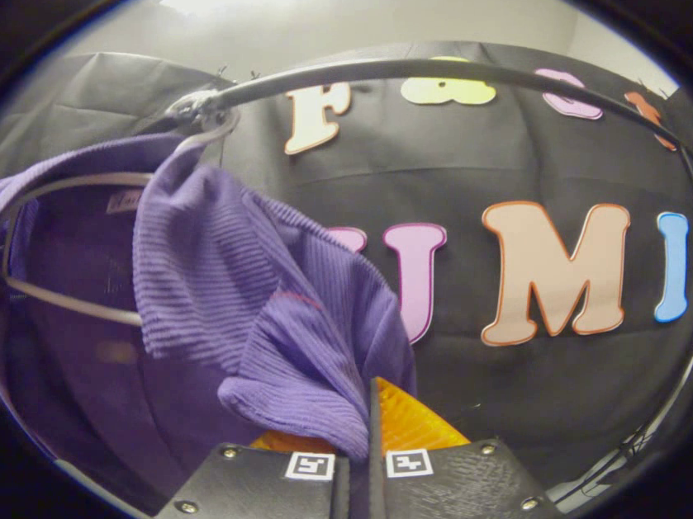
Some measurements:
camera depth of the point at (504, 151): 440 mm
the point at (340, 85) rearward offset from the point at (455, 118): 135 mm
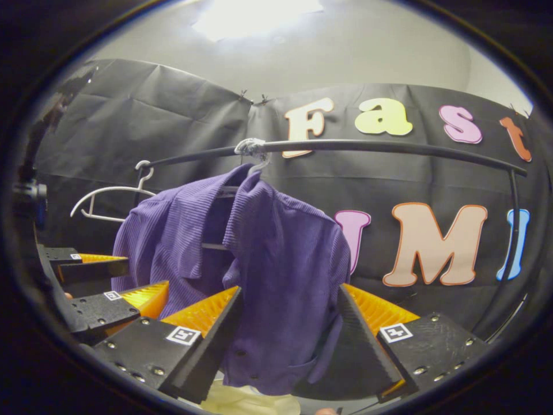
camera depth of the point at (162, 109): 654 mm
